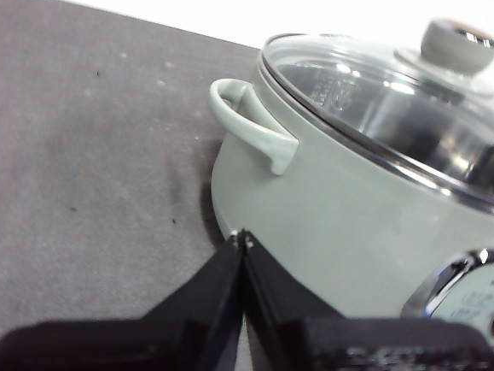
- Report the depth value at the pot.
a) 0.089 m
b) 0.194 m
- b
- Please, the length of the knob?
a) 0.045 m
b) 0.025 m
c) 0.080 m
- a
